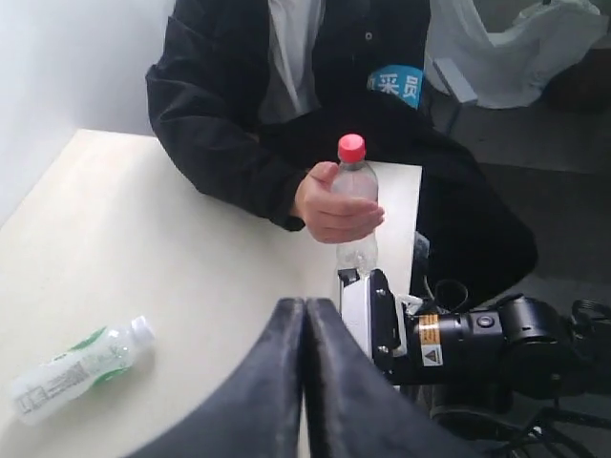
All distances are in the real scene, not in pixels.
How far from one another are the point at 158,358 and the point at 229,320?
105mm

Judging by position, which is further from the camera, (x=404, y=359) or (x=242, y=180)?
(x=242, y=180)

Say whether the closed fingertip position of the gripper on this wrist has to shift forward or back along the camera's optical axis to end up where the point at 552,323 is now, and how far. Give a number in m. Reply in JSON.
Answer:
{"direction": "forward", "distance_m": 0.243}

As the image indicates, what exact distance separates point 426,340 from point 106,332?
0.42m

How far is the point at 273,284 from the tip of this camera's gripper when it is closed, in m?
0.59

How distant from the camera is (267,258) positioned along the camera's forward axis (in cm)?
73.3

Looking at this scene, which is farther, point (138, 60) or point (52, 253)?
point (138, 60)

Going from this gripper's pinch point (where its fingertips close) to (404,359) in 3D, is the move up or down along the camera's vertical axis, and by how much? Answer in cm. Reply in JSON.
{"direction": "down", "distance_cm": 9.5}

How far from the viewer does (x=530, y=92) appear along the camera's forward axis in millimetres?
1977

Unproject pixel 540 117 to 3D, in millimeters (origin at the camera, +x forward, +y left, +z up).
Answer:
(2032, -1016, 385)

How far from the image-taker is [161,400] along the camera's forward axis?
0.60 metres

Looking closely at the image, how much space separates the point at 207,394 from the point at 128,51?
85.5 centimetres

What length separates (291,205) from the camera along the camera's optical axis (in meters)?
0.59

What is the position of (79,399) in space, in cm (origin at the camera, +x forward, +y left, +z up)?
(61.3, 28.9, -24.8)

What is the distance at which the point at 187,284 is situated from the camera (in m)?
0.71

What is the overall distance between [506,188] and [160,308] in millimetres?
1504

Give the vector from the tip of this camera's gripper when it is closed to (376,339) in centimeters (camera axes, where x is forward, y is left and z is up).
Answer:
(23.3, -5.3, -6.7)

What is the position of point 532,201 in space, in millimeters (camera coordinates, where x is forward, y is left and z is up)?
(1756, -847, 22)

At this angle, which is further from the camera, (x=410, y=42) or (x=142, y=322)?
(x=410, y=42)

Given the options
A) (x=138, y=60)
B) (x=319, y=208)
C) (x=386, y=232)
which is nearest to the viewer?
(x=319, y=208)

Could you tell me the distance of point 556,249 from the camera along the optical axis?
1617 mm

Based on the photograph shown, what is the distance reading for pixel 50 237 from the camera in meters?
0.79

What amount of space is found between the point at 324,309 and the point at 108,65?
1104mm

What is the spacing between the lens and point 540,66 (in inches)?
73.73

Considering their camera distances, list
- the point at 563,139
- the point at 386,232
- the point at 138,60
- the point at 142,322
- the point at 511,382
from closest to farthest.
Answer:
the point at 511,382, the point at 142,322, the point at 386,232, the point at 138,60, the point at 563,139

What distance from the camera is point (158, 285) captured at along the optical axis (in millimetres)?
715

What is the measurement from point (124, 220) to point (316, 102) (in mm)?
412
